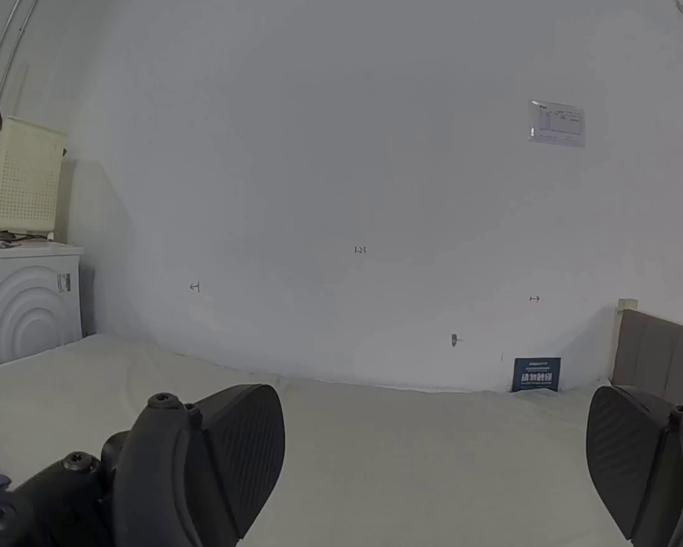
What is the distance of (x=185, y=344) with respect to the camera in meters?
1.379

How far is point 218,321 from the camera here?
133.6 centimetres

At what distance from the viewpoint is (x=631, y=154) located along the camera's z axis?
962mm

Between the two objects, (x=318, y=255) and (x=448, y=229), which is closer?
(x=448, y=229)

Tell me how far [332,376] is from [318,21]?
134.1 centimetres

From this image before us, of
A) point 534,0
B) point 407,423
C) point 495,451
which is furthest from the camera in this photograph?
point 534,0

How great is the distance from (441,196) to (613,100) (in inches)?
31.69

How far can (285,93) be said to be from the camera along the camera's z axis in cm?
122.4

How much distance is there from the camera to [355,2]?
44.94 inches

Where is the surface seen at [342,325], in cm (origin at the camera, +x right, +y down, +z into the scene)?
(0.0, 18.0, 123.2)

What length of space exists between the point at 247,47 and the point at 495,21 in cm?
99.8

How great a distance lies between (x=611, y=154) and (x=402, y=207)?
819mm

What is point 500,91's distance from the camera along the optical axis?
1.058 m

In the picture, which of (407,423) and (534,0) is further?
(534,0)

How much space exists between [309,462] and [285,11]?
5.068 feet

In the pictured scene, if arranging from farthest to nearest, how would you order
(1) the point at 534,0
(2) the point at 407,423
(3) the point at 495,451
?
(1) the point at 534,0, (2) the point at 407,423, (3) the point at 495,451

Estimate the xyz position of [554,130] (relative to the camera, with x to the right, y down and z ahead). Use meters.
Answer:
(0.738, -0.507, 1.028)

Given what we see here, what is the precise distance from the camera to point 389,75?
3.734 ft

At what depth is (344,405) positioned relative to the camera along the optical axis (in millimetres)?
1025

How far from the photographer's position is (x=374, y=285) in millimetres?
1201

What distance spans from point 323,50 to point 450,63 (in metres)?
0.487

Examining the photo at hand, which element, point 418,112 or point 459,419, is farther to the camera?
point 418,112

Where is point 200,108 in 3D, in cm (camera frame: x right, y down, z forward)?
(-60.7, -63.5, 130.7)
